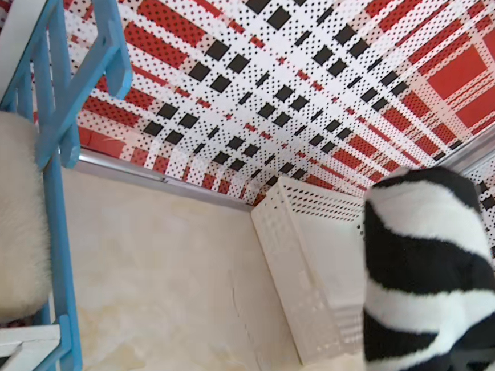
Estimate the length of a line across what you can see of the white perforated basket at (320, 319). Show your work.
Real size ≈ 26.6 cm
Edge pixels: (306, 183), (309, 362)
Apparent size = √((309 - 306)² + (362 - 183)²) = 179 px
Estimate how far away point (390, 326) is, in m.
0.32
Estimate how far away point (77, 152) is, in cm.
26.3
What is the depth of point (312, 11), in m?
0.42
